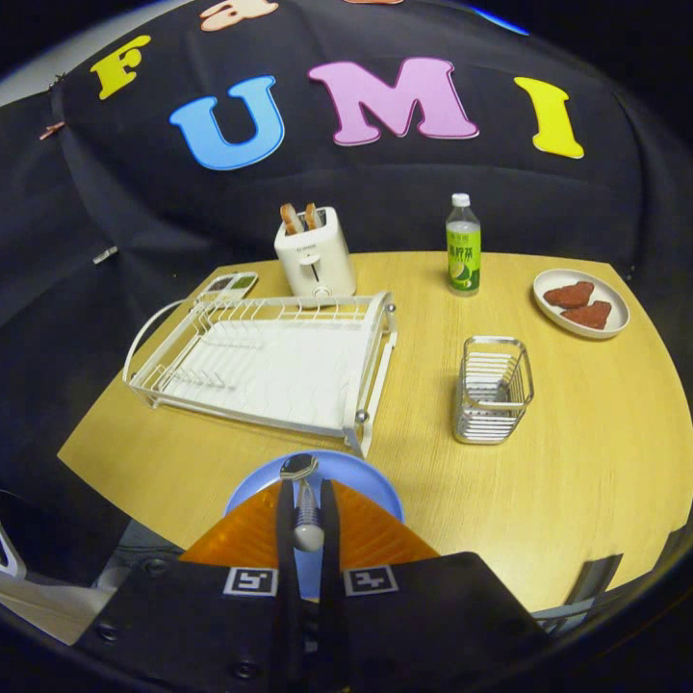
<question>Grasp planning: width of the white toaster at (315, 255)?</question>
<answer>About 12.2 centimetres, judging by the image.</answer>
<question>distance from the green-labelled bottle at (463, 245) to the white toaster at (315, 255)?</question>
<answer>I get 26.3 centimetres.</answer>
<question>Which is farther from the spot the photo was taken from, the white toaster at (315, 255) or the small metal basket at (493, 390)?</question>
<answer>I think the white toaster.</answer>
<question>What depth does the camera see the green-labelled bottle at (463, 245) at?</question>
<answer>About 46.3 centimetres.</answer>
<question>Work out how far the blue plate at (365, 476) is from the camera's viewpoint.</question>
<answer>I'd estimate 33.6 centimetres.</answer>
